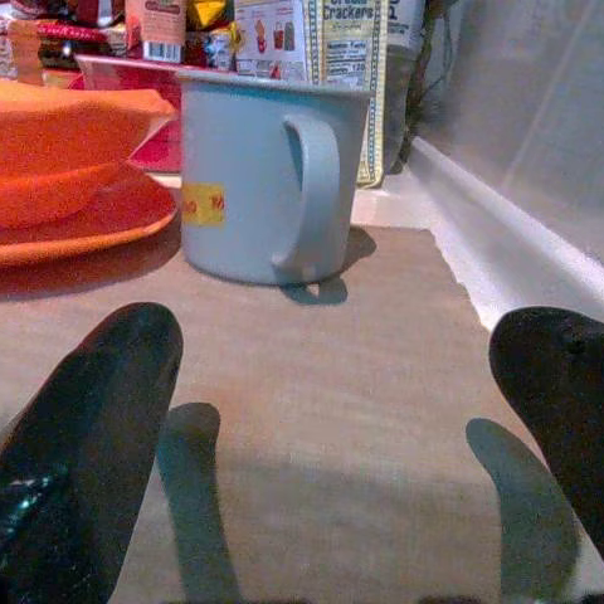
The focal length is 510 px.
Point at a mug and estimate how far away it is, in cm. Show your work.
Pixel: (269, 145)
Edges: (250, 282), (274, 81)
Span in the image = sqrt((274 - 250)**2 + (282 - 81)**2) = 202 px
Physical span ~ 7.2 cm
Depth = focal length * physical span / span in the image = 510 * 7.2 / 202 = 18.2 cm
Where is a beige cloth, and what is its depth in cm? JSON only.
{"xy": [359, 497], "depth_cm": 10.7}
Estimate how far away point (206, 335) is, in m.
0.15
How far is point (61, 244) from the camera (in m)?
0.17
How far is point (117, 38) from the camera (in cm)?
46.1
